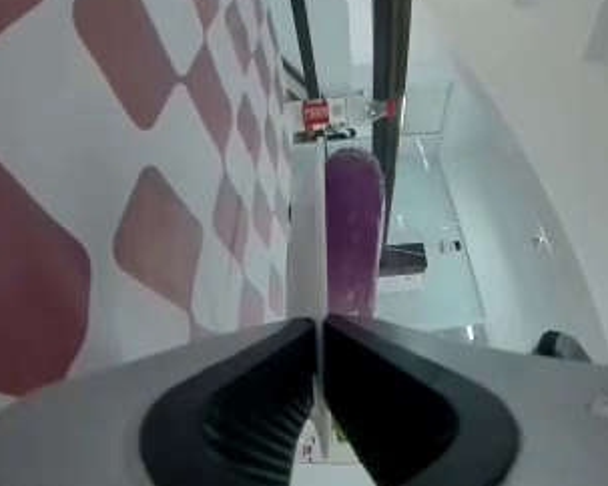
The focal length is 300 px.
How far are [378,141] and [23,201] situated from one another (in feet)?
2.924

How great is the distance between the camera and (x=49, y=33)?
8.4 cm

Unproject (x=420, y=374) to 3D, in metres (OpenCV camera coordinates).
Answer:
(0.029, 0.035, 0.075)

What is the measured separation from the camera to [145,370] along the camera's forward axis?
7.7 centimetres

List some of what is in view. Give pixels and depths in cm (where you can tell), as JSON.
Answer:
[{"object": "eggplant", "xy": [352, 235], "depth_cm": 13.7}, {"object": "plate", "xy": [306, 235]}]

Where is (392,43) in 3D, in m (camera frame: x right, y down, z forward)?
(0.204, -0.443, 0.569)

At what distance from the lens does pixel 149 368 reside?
0.078 metres

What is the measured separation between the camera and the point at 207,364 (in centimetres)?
8.3

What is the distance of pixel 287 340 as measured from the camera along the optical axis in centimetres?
10.1

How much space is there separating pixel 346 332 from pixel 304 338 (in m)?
0.015

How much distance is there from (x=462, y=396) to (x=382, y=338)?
0.110 feet

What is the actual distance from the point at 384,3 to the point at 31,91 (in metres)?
0.651

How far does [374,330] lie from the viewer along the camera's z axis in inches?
3.97

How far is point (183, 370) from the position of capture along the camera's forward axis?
0.079 m

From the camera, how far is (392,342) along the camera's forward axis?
0.302ft
